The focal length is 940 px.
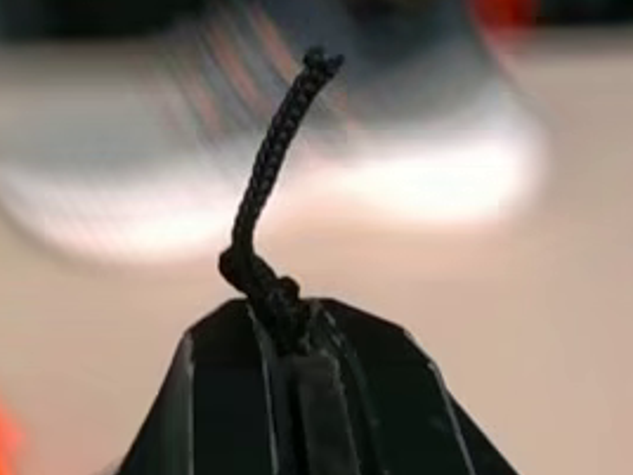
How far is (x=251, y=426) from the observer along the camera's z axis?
7.0 centimetres

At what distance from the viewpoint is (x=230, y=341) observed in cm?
8.3

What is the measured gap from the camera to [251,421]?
71 mm

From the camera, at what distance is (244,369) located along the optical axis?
77 millimetres

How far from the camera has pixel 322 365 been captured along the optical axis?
0.080m

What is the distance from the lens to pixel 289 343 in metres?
0.087
